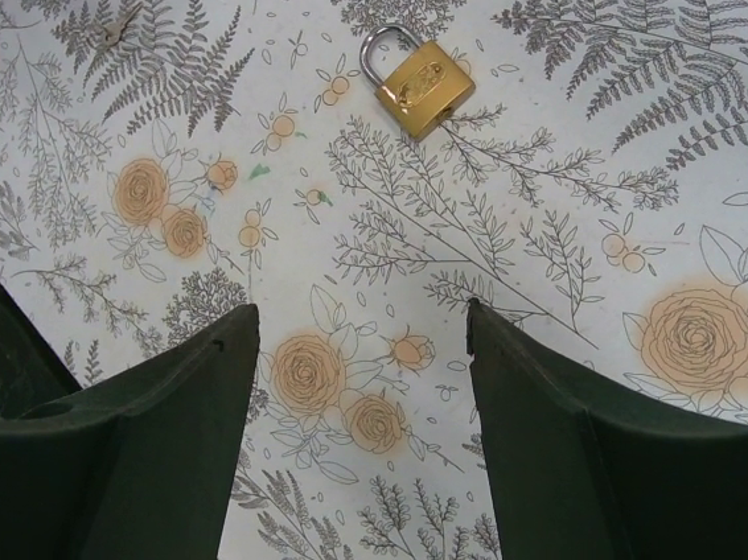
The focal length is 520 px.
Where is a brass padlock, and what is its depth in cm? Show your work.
Pixel: (423, 91)
Opposite edges: (382, 102), (437, 47)
Apparent size = √((437 − 382)² + (102 − 47)²) = 78 px
True size ≈ 3.5 cm
Distance = focal length × true size ÷ apparent size = 520 × 3.5 ÷ 78 = 23.3 cm
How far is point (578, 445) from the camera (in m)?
0.071
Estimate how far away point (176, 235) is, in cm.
29.1
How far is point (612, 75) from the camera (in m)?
0.220
